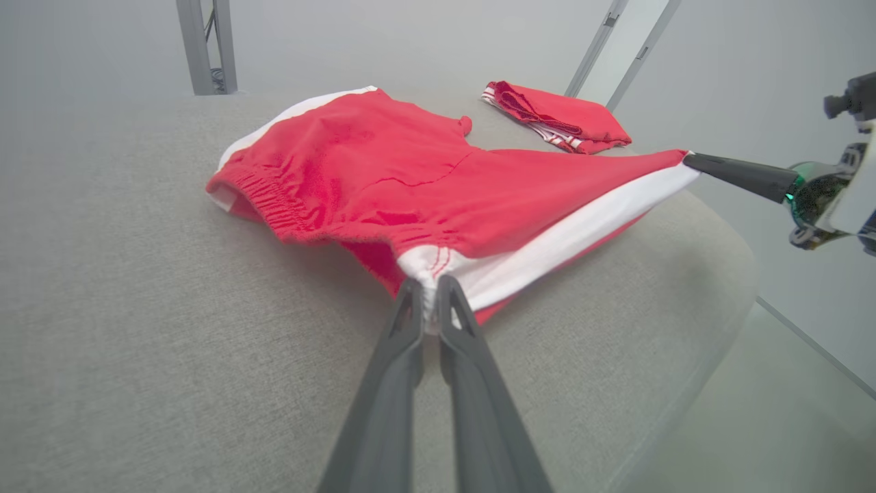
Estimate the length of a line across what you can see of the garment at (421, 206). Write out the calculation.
Physical span: about 24.2 cm
Endpoints: (219, 165), (601, 243)
Apparent span = sqrt((601 - 219)^2 + (243 - 165)^2) = 390 px
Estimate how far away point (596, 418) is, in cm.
21.4
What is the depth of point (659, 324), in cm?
29.0
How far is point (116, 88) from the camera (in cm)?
49.1
